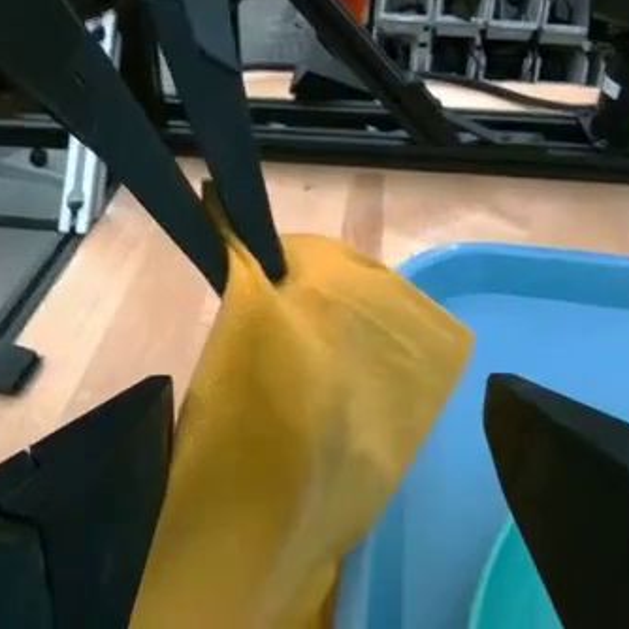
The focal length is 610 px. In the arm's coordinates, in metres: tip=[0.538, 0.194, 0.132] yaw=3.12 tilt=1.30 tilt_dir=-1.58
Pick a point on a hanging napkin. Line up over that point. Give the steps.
Hanging napkin: pixel (304, 420)
Spot straight below the gripper: (325, 436)
Gap right in the image ~ -0.004 m
Gap up in the image ~ 0.002 m
Image right, in the arm's axes = (cos(yaw), sin(yaw)) = (cos(3.12), sin(3.12)) = (-1.000, 0.022)
Image up, in the arm's axes = (-sin(yaw), cos(yaw)) = (-0.022, -1.000)
Move = gap right * image right + gap up * image up = -0.004 * (-1.000, 0.022) + 0.002 * (-0.022, -1.000) = (0.004, -0.002) m
Goal = tip + move = (0.538, 0.194) + (0.004, -0.002) = (0.542, 0.192) m
Length of the move = sqrt(0.004**2 + (-0.002)**2) = 0.004 m
Lined up before moving (within 0.02 m)? 0.004 < 0.02, so yes
